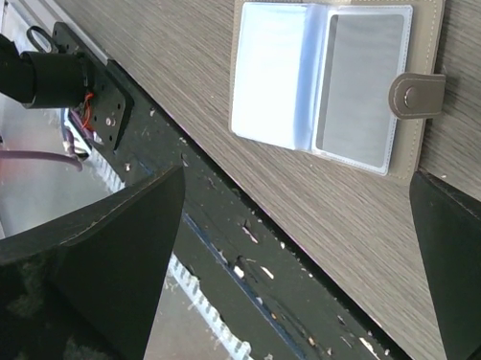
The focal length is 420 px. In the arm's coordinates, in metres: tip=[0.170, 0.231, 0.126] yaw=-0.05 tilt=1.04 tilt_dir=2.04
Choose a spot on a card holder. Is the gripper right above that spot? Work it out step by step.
Card holder: pixel (336, 99)
Going straight down, the gripper lands at: (413, 158)
Gap right in the image ≈ -0.051 m
Gap up in the image ≈ 0.034 m
Image right, in the arm's axes = (cos(yaw), sin(yaw)) = (cos(-0.05), sin(-0.05)) = (0.999, -0.050)
Image up, in the arm's axes = (-sin(yaw), cos(yaw)) = (0.050, 0.999)
Move = gap right × image right + gap up × image up = -0.051 × (0.999, -0.050) + 0.034 × (0.050, 0.999) = (-0.049, 0.037) m
Target = tip + move = (0.170, 0.231) + (-0.049, 0.037) = (0.121, 0.268) m
Length of the move = √((-0.049)² + 0.037²) = 0.061 m
Lined up (within 0.02 m)? 0.061 ≥ 0.02, so no
